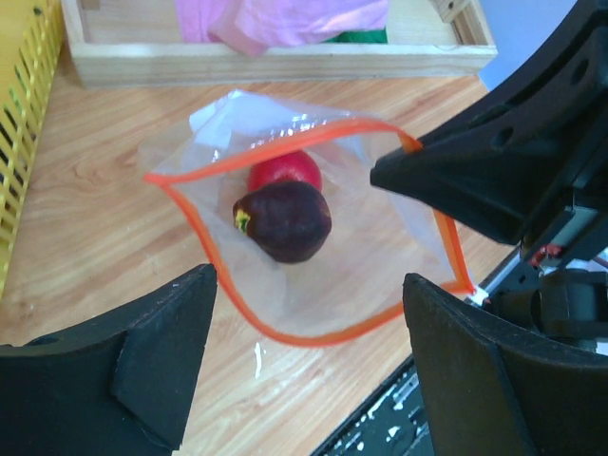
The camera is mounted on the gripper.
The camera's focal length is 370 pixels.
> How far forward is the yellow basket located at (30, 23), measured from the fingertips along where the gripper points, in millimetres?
223 mm
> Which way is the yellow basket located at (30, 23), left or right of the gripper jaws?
Left
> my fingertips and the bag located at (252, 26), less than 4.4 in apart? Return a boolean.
False
